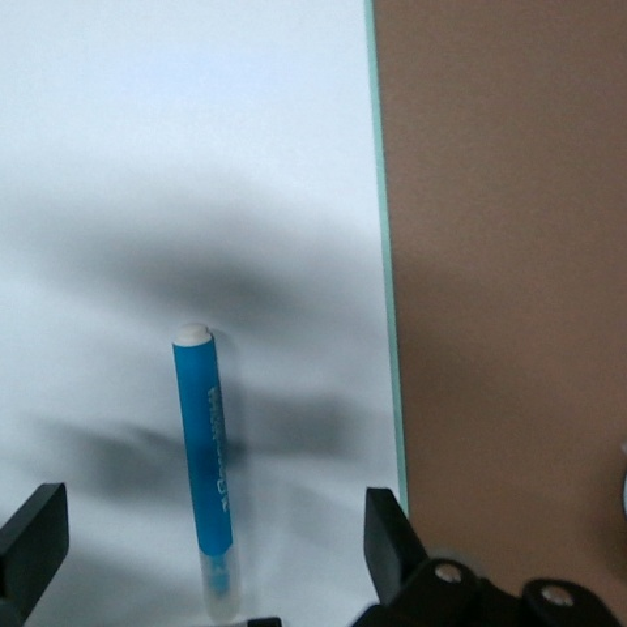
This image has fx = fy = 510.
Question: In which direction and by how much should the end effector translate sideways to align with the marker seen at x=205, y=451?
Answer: With respect to the gripper tips, the lateral displacement of the marker seen at x=205, y=451 is 8 mm left.

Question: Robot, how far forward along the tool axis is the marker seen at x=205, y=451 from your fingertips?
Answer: In the pointing direction, the distance still to close between the jaws and the marker seen at x=205, y=451 is 39 mm.

